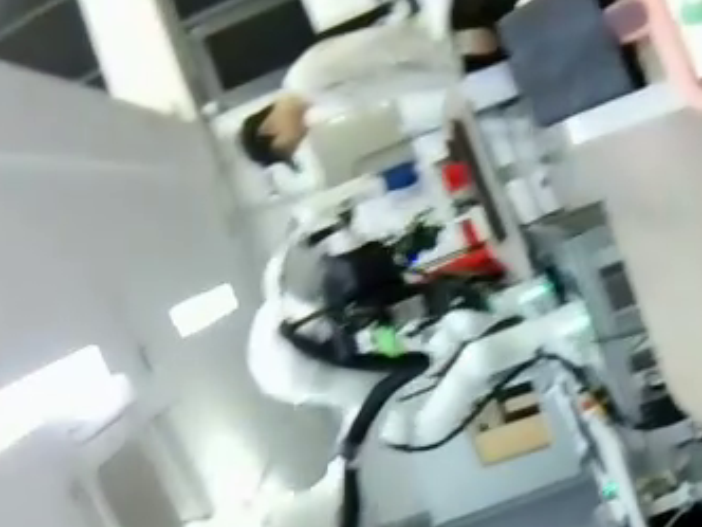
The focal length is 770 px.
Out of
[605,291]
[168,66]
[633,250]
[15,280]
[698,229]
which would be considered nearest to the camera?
[698,229]

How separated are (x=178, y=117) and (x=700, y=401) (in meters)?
5.194

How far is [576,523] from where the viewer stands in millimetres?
5212

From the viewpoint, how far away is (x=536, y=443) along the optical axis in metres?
3.220

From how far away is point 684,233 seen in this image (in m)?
0.628

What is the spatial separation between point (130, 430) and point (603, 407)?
1.986 m

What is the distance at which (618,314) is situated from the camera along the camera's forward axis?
2.108 metres

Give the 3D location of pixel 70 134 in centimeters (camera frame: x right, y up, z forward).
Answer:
(-144.8, 69.3, 380.3)

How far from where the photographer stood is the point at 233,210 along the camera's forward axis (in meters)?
5.718

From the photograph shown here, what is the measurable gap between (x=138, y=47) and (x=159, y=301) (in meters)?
2.434

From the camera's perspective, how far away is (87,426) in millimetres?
2911

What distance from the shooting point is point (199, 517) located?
339.6cm

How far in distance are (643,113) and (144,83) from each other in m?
5.558

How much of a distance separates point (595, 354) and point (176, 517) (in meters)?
2.014

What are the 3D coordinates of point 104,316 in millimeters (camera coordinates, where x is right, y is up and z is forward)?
(-1129, -213, 3413)

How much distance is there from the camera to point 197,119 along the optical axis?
5692 millimetres

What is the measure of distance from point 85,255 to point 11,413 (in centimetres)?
113.1

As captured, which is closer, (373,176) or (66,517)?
(66,517)

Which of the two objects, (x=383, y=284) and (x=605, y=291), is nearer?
(x=383, y=284)

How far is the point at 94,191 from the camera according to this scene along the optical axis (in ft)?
12.498

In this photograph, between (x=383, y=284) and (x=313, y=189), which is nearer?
(x=383, y=284)

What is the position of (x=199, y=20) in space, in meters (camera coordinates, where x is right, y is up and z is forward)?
(-1.173, 1.865, 5.662)

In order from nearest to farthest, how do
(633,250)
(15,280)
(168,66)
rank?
(633,250) → (15,280) → (168,66)
